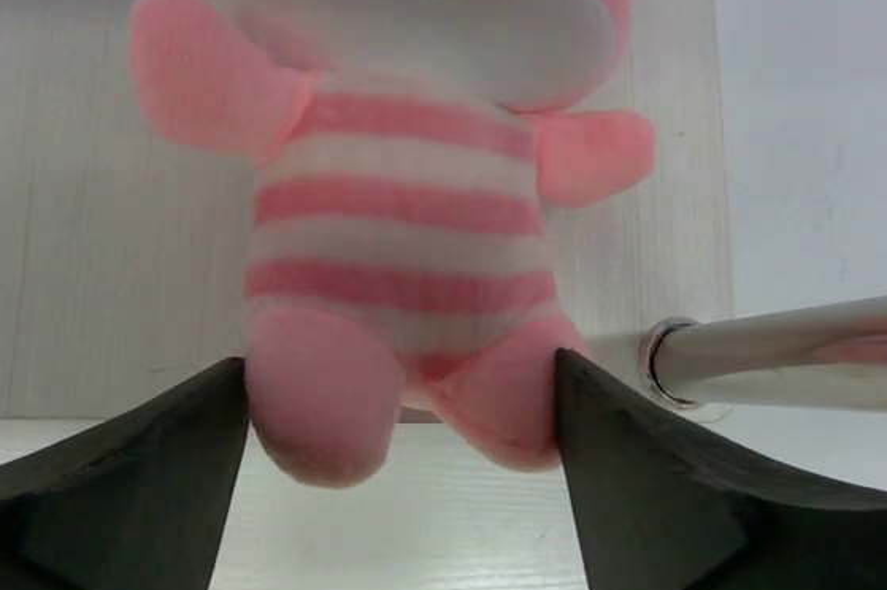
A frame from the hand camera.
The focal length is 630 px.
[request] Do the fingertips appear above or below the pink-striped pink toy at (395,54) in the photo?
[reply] Below.
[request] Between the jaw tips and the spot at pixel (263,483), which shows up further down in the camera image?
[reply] The spot at pixel (263,483).
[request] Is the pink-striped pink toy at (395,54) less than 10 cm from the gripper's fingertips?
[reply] Yes.
